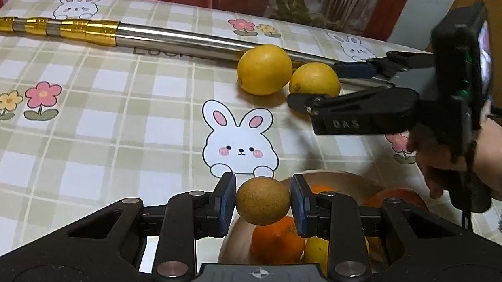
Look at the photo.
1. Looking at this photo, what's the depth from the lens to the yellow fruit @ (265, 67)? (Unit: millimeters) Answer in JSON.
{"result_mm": 312}
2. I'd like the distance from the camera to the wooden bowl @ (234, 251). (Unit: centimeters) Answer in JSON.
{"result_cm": 18.5}
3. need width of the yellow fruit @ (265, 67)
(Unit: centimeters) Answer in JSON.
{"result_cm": 6.0}
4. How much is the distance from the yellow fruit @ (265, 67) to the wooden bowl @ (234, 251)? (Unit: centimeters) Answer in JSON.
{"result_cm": 18.8}
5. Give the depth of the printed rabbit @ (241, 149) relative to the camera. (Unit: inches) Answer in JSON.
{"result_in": 11.0}
